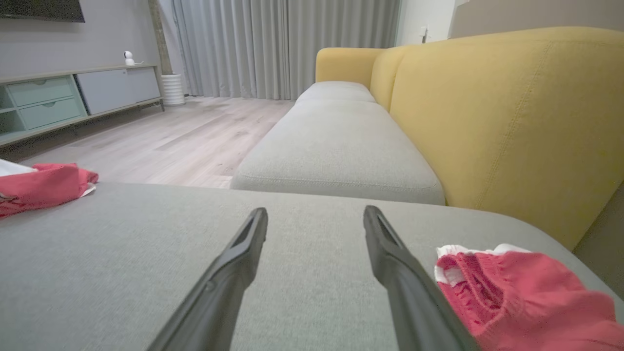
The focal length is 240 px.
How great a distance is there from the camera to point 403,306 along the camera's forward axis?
6.7cm

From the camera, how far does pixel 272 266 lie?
277 millimetres

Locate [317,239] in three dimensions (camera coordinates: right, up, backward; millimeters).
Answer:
(7, -60, -322)

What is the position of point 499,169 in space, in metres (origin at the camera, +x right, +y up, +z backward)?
(0.393, 0.053, -0.494)

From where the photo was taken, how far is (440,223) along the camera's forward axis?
37.9 cm

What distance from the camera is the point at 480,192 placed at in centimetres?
53.5

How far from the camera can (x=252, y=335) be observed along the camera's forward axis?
0.211 m

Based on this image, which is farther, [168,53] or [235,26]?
[235,26]

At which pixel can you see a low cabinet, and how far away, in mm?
(59,102), 1662 mm

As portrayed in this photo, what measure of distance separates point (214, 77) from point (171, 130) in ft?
6.388

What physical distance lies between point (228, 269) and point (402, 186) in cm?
55.3

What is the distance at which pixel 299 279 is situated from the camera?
0.264 metres

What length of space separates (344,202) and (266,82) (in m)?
3.622

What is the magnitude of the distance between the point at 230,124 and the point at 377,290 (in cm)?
236.8

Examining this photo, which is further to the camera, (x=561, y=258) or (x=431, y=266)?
(x=561, y=258)

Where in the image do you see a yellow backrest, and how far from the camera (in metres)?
(492, 122), 0.490 metres

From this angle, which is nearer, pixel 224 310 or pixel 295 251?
pixel 224 310

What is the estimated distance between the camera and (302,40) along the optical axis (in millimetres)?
3238

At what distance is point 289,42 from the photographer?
3.259 metres
